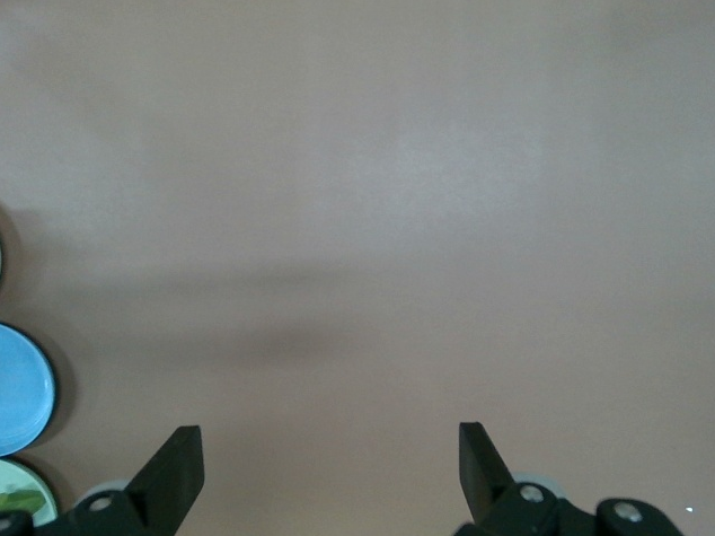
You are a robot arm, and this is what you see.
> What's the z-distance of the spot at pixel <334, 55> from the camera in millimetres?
574 mm, roughly.
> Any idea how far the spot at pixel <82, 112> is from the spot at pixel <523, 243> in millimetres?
Around 626 mm.
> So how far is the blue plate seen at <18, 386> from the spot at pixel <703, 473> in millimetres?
That's roughly 1009 mm.
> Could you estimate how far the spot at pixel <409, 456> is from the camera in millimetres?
Roughly 642 mm.
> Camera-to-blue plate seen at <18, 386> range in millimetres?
Estimated at 621 mm.
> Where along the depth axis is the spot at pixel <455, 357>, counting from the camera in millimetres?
Maybe 623 mm.
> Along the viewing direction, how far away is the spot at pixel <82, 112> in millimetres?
About 587 mm.
